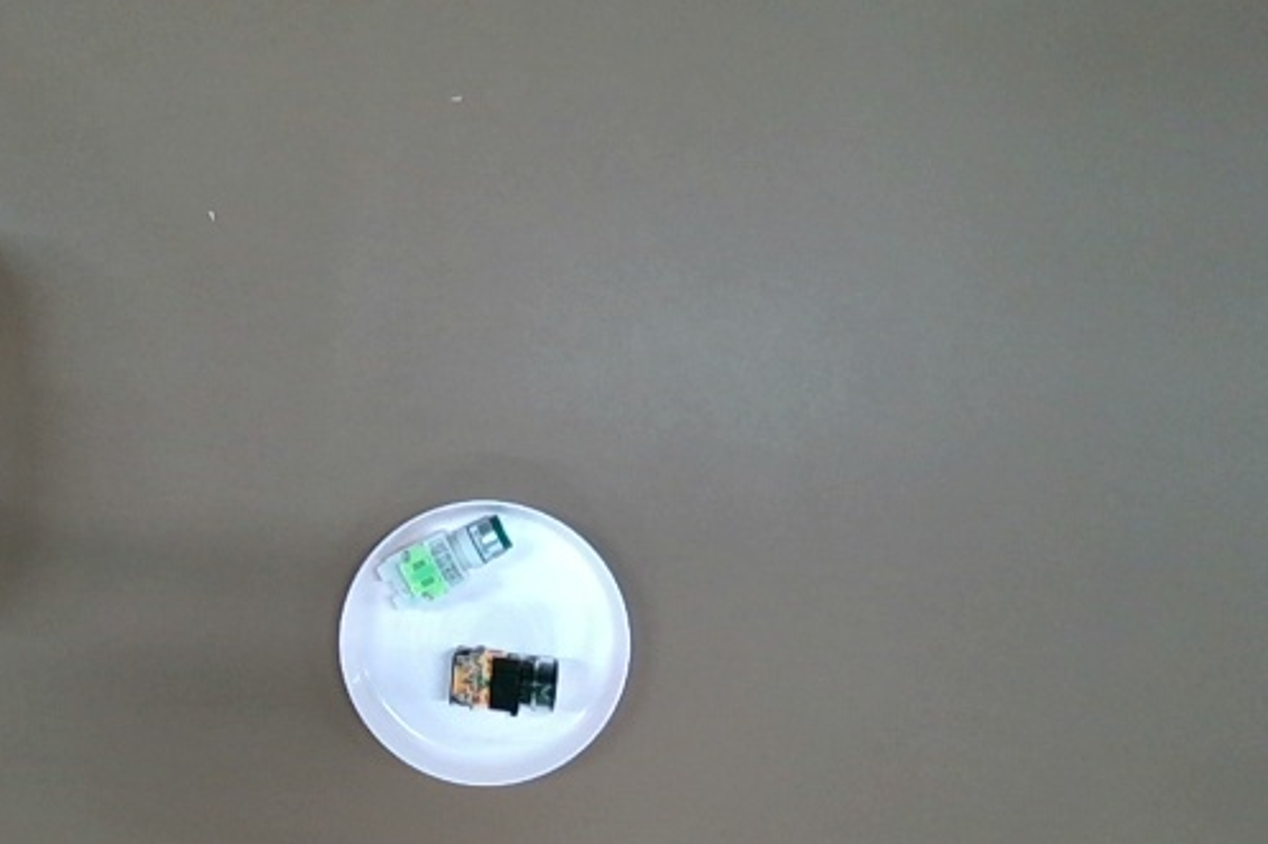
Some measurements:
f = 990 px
Judging by the image, how wide do you think the plate seen at column 567, row 705 is? About 18.9 centimetres across.
depth of the plate seen at column 567, row 705 64.1 centimetres, roughly.
So how far away from us is the orange switch seen at column 498, row 682 in this picture? About 61.7 centimetres from the camera.
